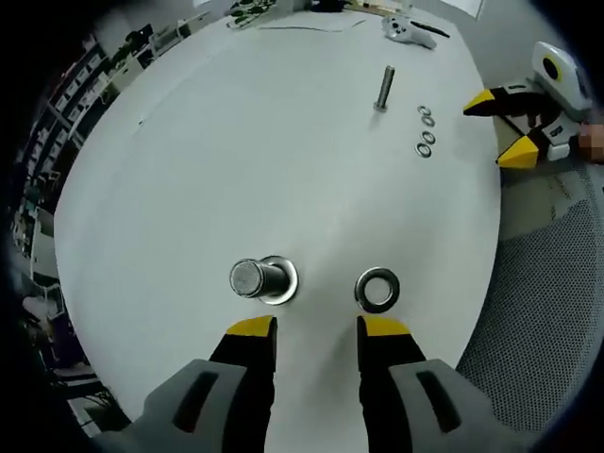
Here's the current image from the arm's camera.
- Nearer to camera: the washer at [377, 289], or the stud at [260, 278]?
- the stud
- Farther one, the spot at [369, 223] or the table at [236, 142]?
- the table at [236, 142]
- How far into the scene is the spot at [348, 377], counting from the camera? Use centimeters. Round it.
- about 13cm
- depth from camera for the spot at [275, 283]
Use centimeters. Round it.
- about 11cm
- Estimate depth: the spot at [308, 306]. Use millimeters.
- about 148mm
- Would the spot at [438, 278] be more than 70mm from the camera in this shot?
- yep
